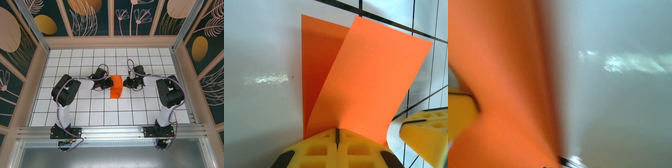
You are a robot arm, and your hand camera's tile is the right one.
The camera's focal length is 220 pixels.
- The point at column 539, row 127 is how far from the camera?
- 0.099 m
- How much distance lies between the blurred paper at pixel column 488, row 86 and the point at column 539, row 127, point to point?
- 0.033 m
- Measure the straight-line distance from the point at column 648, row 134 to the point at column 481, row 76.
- 0.078 m
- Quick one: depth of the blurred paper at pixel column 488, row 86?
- 0.108 m
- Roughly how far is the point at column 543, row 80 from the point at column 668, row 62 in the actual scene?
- 0.049 m
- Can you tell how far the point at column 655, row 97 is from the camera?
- 0.077 m
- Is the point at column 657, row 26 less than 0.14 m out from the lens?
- yes
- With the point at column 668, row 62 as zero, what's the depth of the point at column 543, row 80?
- 0.024 m
